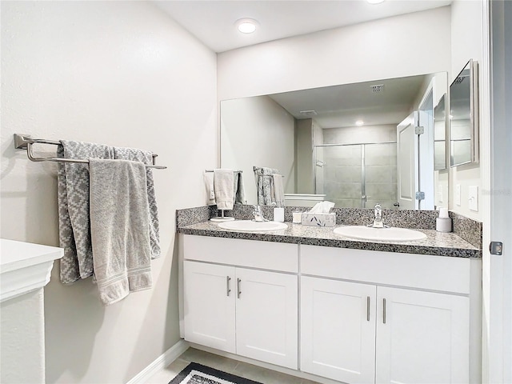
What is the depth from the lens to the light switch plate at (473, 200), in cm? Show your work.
Edge pixels: (473, 185), (473, 211)
Physical span across the view ≈ 12.1 cm
Span in pixels = 211 − 185 = 26 px
Focal length ≈ 290 px
Depth = focal length × physical span ÷ span in pixels = 290 × 12.1 ÷ 26 = 135.0 cm
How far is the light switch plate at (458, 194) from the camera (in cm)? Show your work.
Edge pixels: (457, 183), (457, 206)
Physical span across the view ≈ 12.5 cm
Span in pixels = 206 − 183 = 23 px
Depth = focal length × physical span ÷ span in pixels = 290 × 12.5 ÷ 23 = 157.6 cm
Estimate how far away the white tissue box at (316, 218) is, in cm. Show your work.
Edge pixels: (301, 219), (336, 220)
Physical span across the view ≈ 24.2 cm
Span in pixels = √((336 − 301)² + (220 − 219)²) = 35 px
Depth = focal length × physical span ÷ span in pixels = 290 × 24.2 ÷ 35 = 200.5 cm
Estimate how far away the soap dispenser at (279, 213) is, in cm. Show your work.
Edge pixels: (279, 203), (279, 222)
Physical span across the view ≈ 14.3 cm
Span in pixels = 222 − 203 = 19 px
Depth = focal length × physical span ÷ span in pixels = 290 × 14.3 ÷ 19 = 218.3 cm
